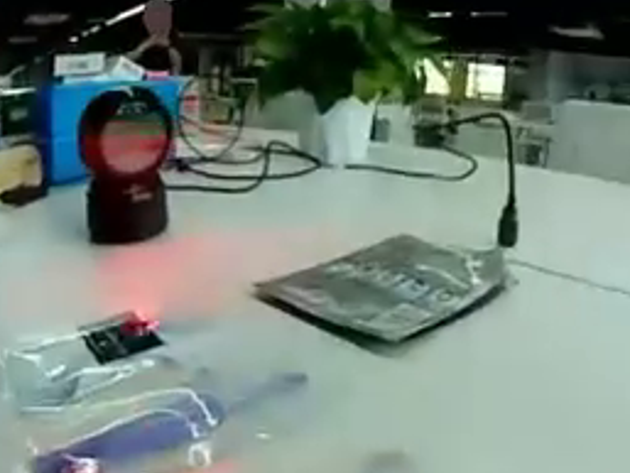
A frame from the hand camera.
**Estimate depth: the spot at (106, 425). A rough figure will do. Tell me briefly.**
About 199 millimetres.

**the spot at (290, 390) or the spot at (609, 79) nearer to camera
Tell me briefly.**
the spot at (290, 390)

**What's the length of the vector from the spot at (290, 390) to the spot at (557, 23)? A rough figure will do. Answer in a sentence.**
It's about 5504 millimetres.

